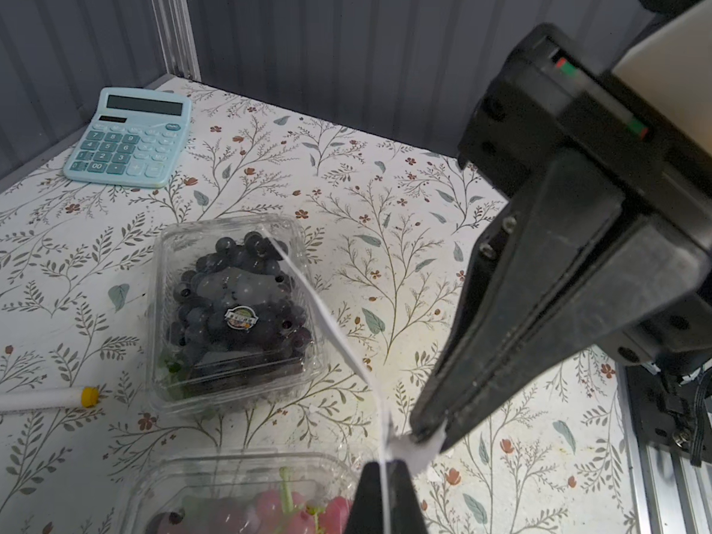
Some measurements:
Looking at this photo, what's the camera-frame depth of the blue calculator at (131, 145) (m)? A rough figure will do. 0.52 metres.
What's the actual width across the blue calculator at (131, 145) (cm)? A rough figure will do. 12 centimetres.
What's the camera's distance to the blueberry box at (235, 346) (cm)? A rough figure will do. 31 centimetres.
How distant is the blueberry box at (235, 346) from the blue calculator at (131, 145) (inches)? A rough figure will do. 14 inches.
